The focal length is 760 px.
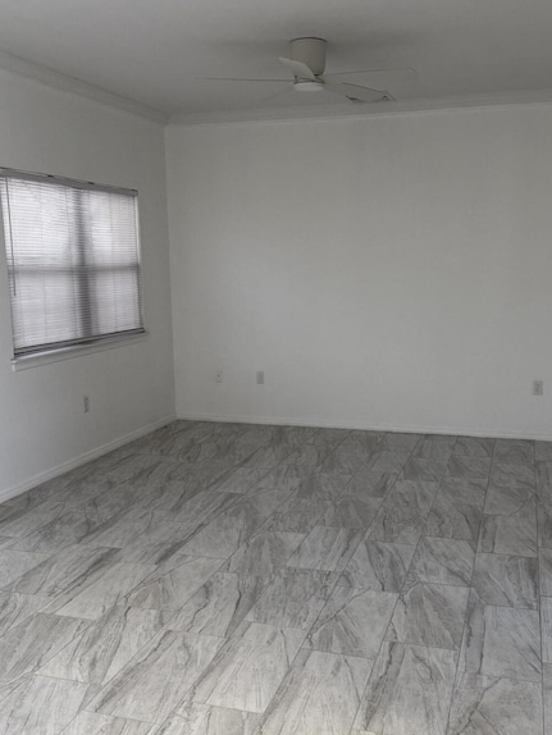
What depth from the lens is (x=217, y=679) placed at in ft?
8.49

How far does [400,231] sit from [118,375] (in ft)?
8.03

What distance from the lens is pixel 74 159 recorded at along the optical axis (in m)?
5.17

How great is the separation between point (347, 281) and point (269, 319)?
737 mm

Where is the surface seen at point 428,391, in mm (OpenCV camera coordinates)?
(1222, 192, 6072)

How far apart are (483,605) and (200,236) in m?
4.24

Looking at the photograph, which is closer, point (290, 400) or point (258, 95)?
point (258, 95)

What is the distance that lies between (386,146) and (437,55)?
4.99 ft

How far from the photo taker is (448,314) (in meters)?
5.95

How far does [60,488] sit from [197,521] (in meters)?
1.13

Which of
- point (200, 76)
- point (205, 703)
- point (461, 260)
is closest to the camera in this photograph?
point (205, 703)

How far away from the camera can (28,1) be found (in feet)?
11.5

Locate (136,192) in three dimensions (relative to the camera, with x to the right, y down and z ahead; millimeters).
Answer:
(-1078, -1349, 5983)

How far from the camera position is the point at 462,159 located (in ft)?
19.0

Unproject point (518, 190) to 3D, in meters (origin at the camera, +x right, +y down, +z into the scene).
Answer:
(1.80, -1.32, 5.69)

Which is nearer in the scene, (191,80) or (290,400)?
(191,80)

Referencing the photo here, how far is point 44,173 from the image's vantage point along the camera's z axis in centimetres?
486

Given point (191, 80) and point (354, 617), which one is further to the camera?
point (191, 80)

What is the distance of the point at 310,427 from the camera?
6.36 m

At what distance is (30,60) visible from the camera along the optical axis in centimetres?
451

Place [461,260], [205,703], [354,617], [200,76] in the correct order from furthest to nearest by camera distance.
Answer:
[461,260] > [200,76] > [354,617] > [205,703]

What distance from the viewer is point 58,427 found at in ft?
16.6

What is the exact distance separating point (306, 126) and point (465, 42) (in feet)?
6.79
